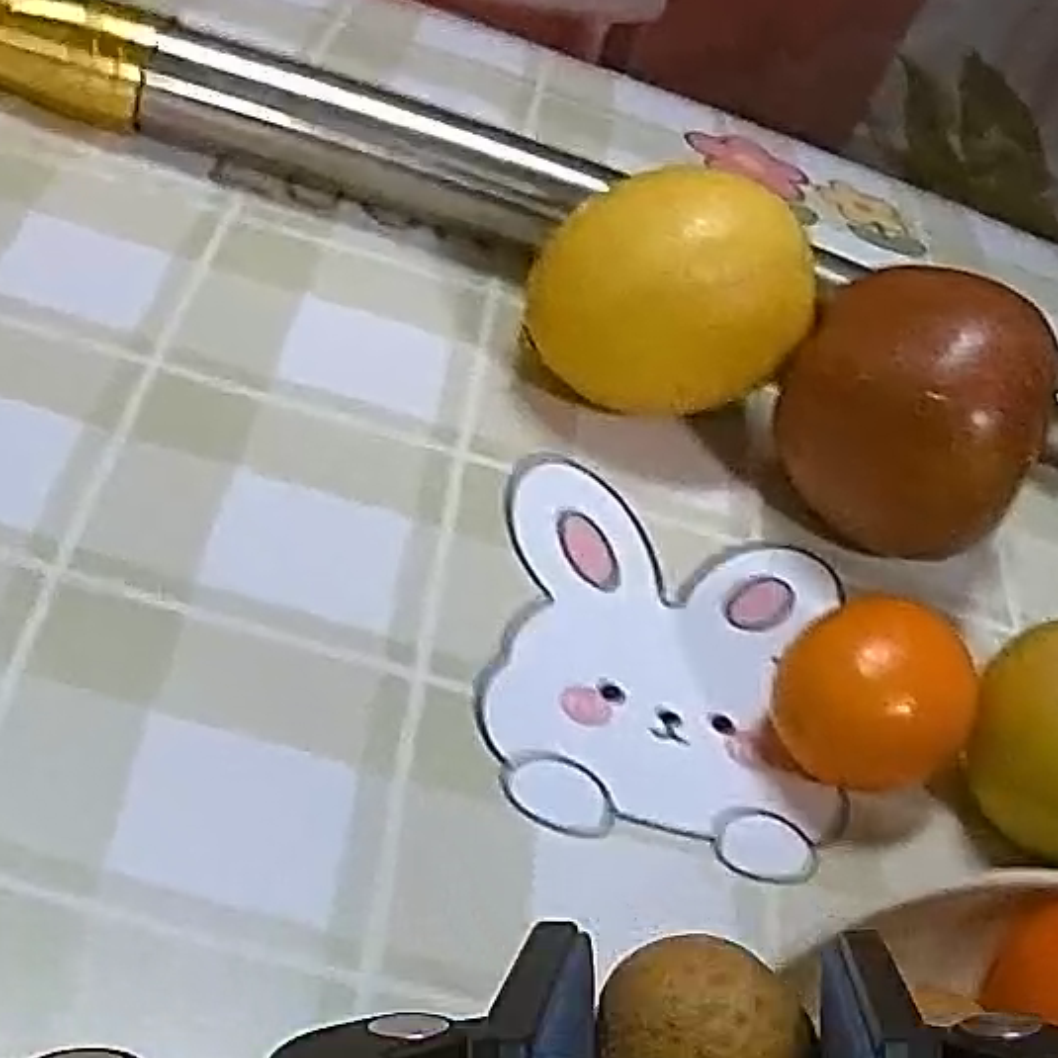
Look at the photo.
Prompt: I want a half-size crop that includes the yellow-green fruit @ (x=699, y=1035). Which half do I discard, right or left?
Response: left

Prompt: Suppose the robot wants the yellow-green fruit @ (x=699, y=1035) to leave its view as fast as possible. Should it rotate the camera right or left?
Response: left

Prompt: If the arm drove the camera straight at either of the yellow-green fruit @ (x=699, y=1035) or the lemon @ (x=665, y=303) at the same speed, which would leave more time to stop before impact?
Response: the lemon

